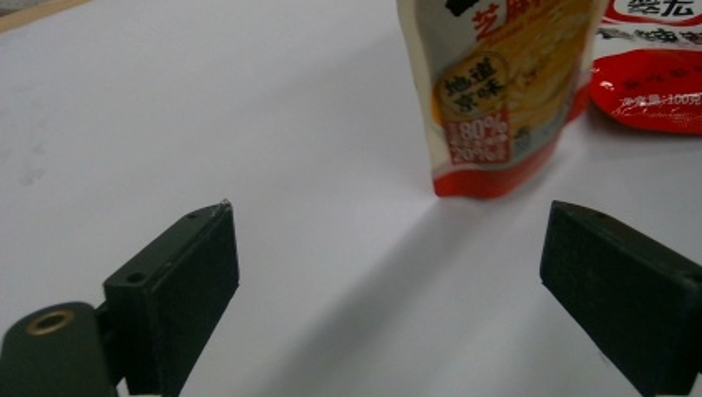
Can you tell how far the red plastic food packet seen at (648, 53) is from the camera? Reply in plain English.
Close to 20.9 cm.

